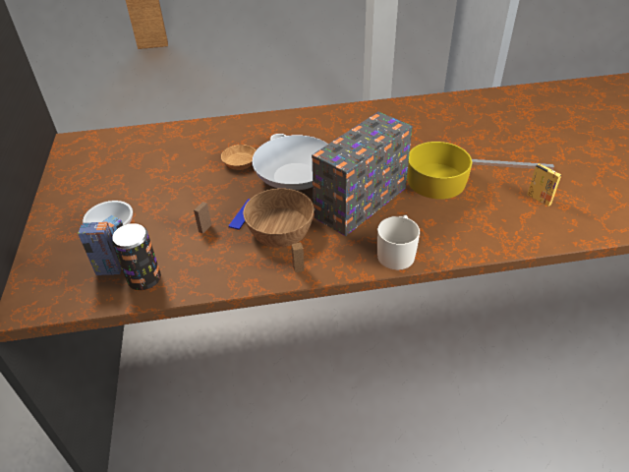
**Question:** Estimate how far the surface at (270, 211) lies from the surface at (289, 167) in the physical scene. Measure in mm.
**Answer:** 171 millimetres

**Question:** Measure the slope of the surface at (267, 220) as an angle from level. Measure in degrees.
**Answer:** 0°

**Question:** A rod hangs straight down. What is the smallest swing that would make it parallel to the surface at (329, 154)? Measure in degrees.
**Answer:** 90°

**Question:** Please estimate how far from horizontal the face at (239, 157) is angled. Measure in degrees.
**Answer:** 1°

